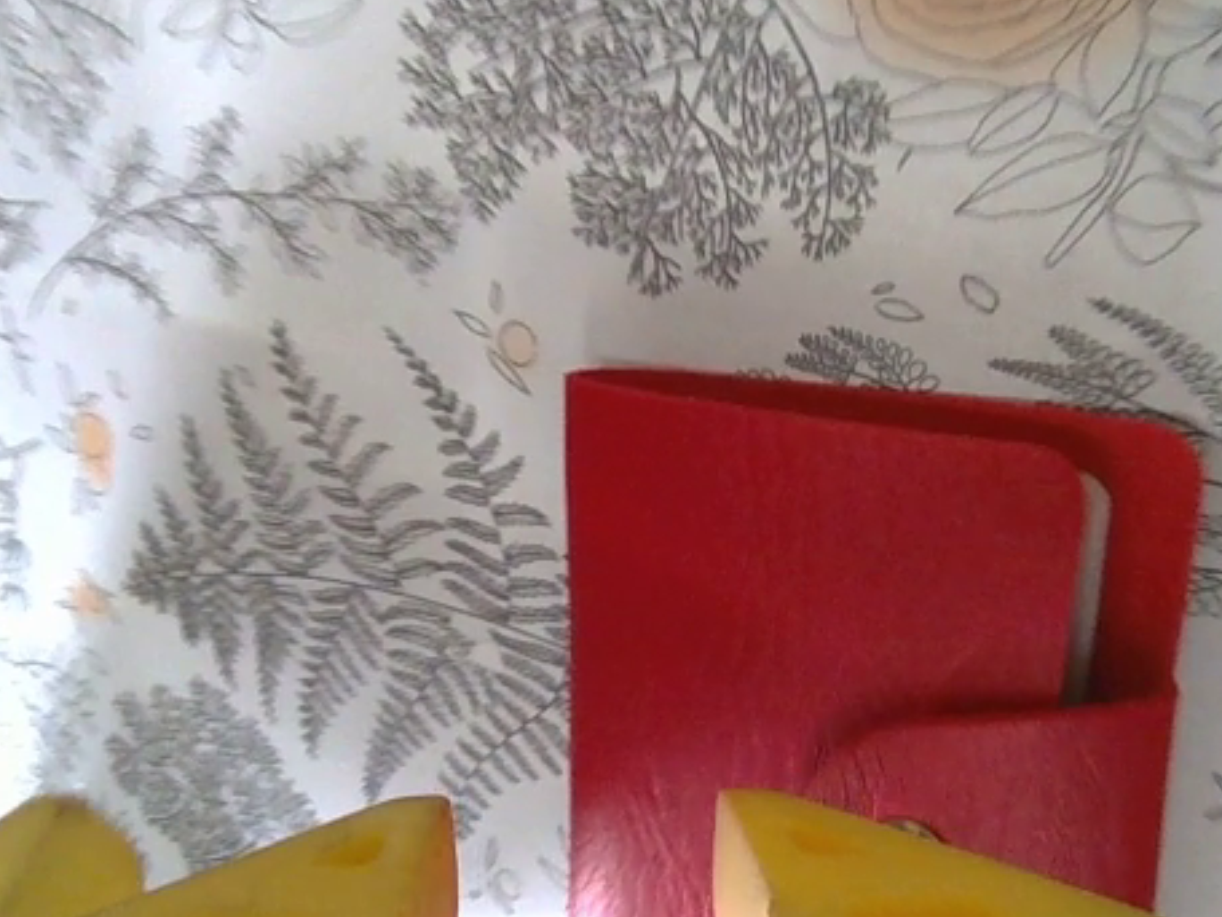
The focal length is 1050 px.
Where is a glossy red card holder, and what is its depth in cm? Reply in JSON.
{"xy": [824, 577], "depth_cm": 13.4}
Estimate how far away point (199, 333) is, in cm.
21.3
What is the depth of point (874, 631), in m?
0.131
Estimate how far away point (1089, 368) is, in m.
0.126
